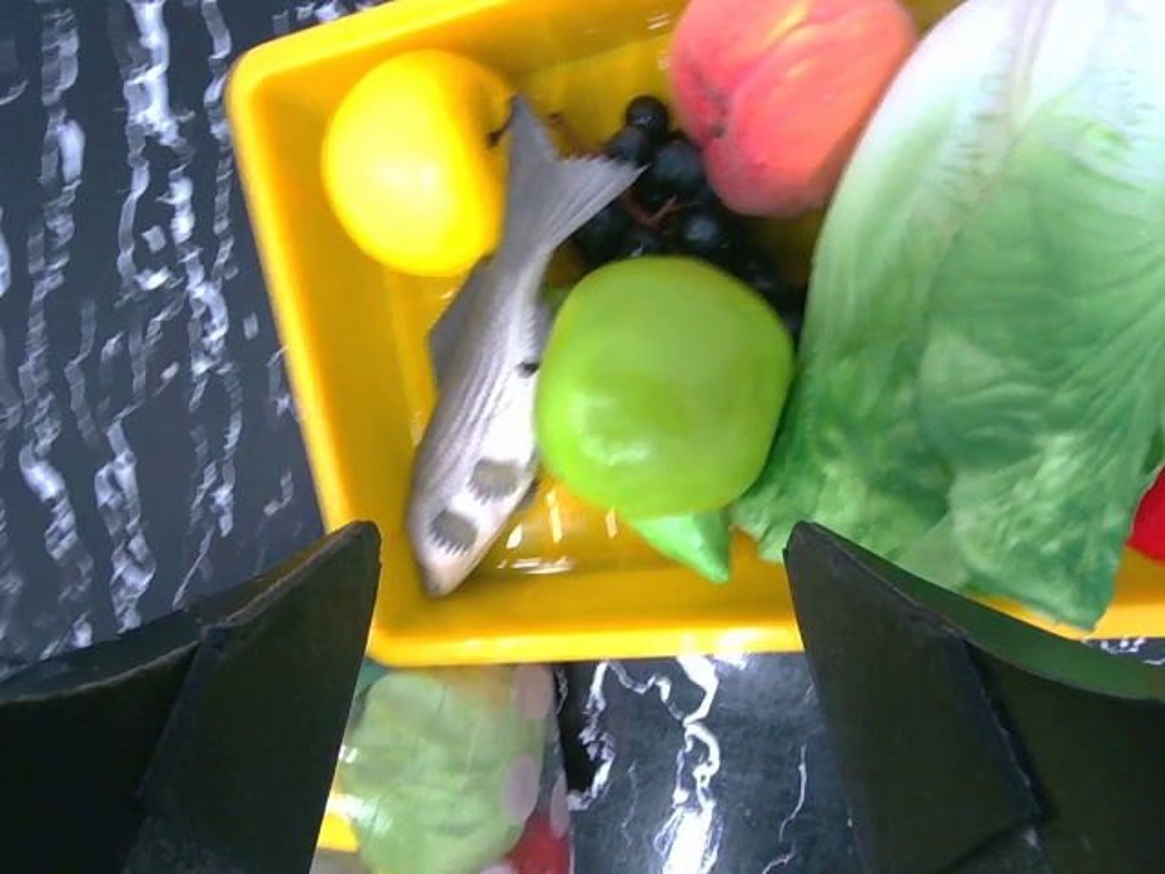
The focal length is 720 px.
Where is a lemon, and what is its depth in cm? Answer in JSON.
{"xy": [415, 161], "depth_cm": 23.8}
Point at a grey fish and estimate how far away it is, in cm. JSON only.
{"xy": [488, 392], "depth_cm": 26.1}
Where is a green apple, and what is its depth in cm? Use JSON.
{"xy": [661, 383], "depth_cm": 18.8}
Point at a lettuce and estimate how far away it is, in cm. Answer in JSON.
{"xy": [983, 328], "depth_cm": 16.0}
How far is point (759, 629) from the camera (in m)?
0.256
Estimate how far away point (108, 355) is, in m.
0.383
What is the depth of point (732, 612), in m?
0.266
